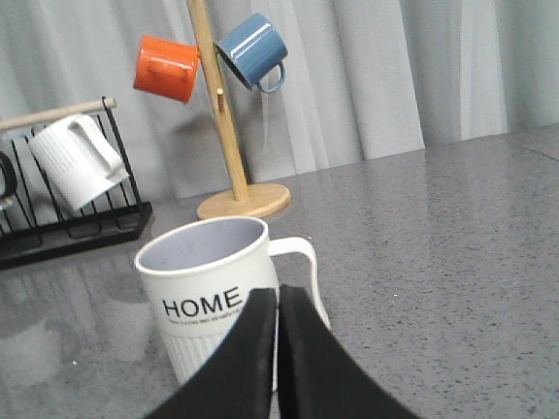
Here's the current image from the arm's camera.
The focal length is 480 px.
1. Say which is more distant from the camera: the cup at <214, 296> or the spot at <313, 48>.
Farther: the spot at <313, 48>
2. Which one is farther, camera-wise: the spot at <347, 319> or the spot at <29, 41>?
The spot at <29, 41>, I'd say.
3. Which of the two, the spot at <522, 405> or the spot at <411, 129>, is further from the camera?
The spot at <411, 129> lies farther out.
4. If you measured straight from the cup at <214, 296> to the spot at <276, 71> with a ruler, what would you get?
Estimated: 47.4 cm.
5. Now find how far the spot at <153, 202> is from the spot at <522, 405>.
About 63.5 cm, straight-line.
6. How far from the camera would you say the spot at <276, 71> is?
67.0 cm.
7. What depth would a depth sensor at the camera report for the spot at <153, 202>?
Looks like 78.2 cm.
